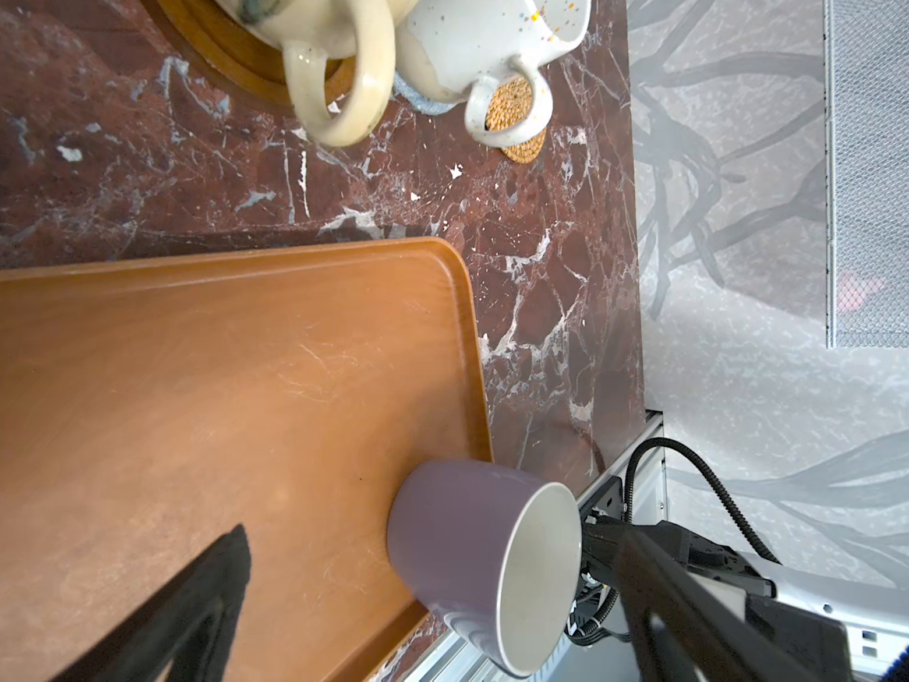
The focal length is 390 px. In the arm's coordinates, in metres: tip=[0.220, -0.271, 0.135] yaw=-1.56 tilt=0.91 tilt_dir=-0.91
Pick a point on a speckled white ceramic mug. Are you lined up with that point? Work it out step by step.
Speckled white ceramic mug: pixel (477, 35)
Spot straight below the gripper: (233, 458)
Offset right in the image ≈ 0.088 m
Offset up in the image ≈ 0.194 m
Image right, in the arm's axes = (cos(yaw), sin(yaw)) = (cos(-1.56), sin(-1.56)) = (0.011, -1.000)
Image up, in the arm's axes = (-sin(yaw), cos(yaw)) = (1.000, 0.011)
Move = offset right × image right + offset up × image up = 0.088 × (0.011, -1.000) + 0.194 × (1.000, 0.011) = (0.195, -0.086) m
Target = tip + move = (0.220, -0.271) + (0.195, -0.086) = (0.415, -0.357) m
Length of the move = √(0.195² + (-0.086)²) = 0.213 m
Lined up (within 0.02 m)? 0.213 ≥ 0.02, so no
